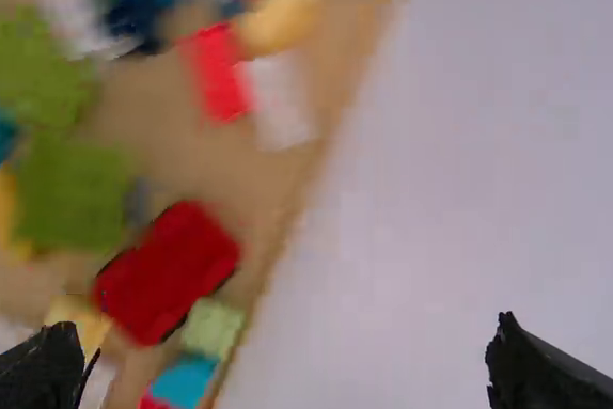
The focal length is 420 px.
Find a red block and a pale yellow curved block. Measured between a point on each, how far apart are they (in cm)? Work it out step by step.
Red block: pixel (211, 50), depth ≈ 28.5 cm
Pale yellow curved block: pixel (283, 18), depth ≈ 26.7 cm
Gap across the image ≈ 5.1 cm
Depth gap = 28.5 - 26.7 = 1.8 cm
Straight-line distance = √(gap across the image² + depth gap²) = √(5.1² + 1.8²) = 5.4 cm
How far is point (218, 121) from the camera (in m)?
0.29
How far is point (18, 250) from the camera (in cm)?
26.9
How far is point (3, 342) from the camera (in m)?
0.28
